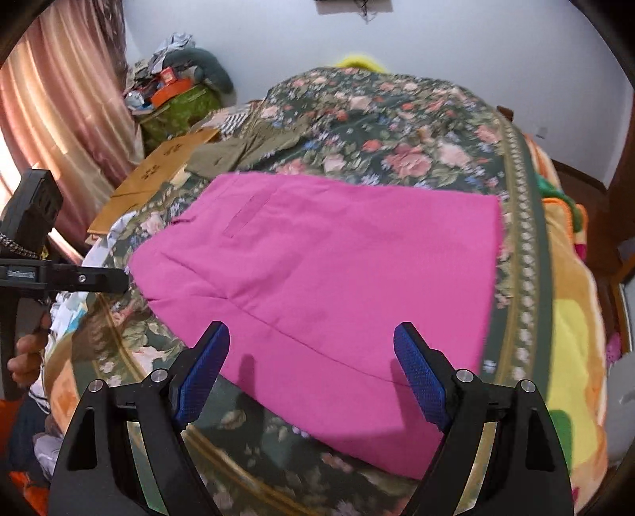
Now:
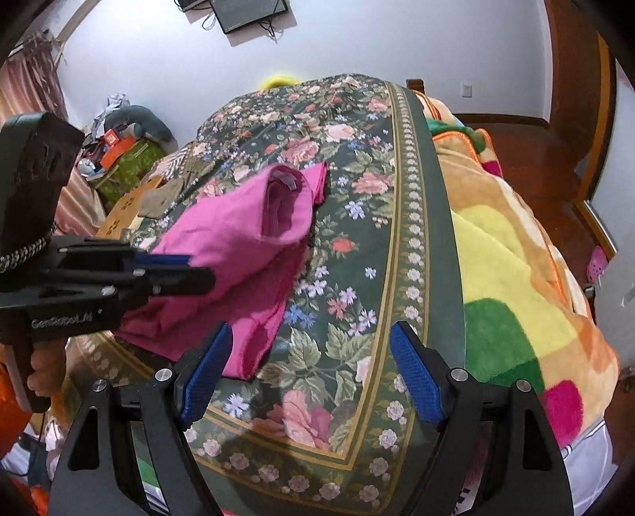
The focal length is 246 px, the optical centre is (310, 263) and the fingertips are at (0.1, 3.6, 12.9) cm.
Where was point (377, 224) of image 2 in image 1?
[500, 304]
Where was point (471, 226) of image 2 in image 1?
[561, 322]
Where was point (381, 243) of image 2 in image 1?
[499, 328]
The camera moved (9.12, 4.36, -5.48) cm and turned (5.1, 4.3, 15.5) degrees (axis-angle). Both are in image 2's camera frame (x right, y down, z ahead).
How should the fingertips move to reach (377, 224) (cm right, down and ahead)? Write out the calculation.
Match in image 1: (500, 304)
Lens distortion: too large to triangulate
Estimated depth ≈ 22.8 cm
Right of the camera ≈ 6.4 cm
Down from the camera ≈ -3.8 cm
From the fingertips = (right, down, depth) - fingertips = (6.4, -3.8, 22.8) - (0.1, 3.6, 12.9) = (6.3, -7.4, 9.9) cm
Would the fingertips close on that exact spot? no
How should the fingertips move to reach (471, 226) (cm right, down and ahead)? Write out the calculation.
Match in image 1: (561, 322)
Lens distortion: too large to triangulate
Estimated depth ≈ 21.3 cm
Right of the camera ≈ 16.7 cm
Down from the camera ≈ -3.9 cm
From the fingertips = (right, down, depth) - fingertips = (16.7, -3.9, 21.3) - (0.1, 3.6, 12.9) = (16.6, -7.5, 8.4) cm
Would the fingertips close on that exact spot? no
